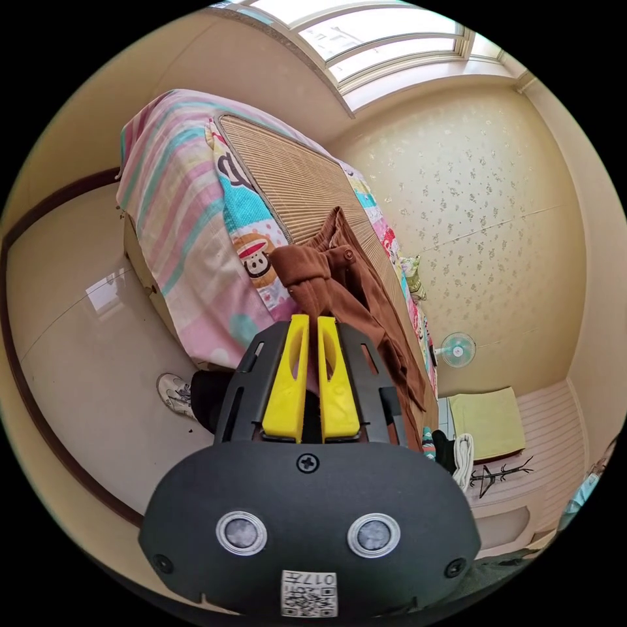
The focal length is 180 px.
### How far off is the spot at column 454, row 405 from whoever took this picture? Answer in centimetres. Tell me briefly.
The estimated depth of the spot at column 454, row 405 from the camera is 224.1 centimetres.

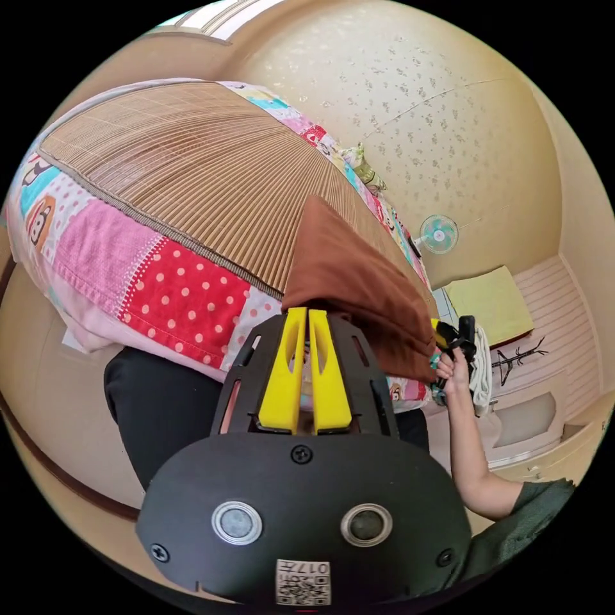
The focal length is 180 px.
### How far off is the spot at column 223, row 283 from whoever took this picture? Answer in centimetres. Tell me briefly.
The estimated depth of the spot at column 223, row 283 from the camera is 19.8 centimetres.

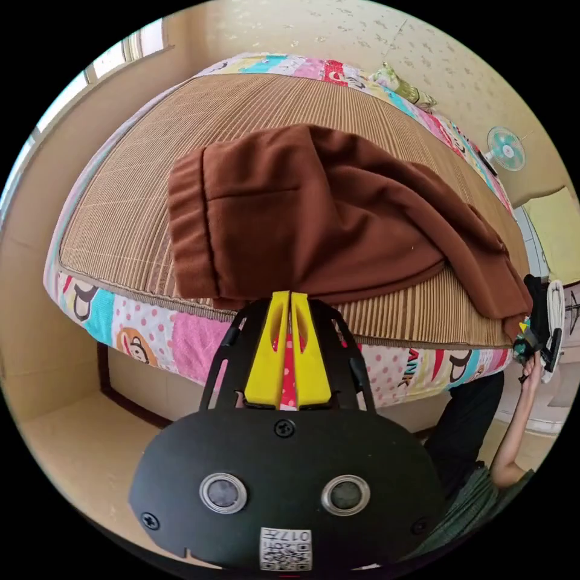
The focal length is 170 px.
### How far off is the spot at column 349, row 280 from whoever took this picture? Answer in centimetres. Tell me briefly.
The estimated depth of the spot at column 349, row 280 from the camera is 19.8 centimetres.

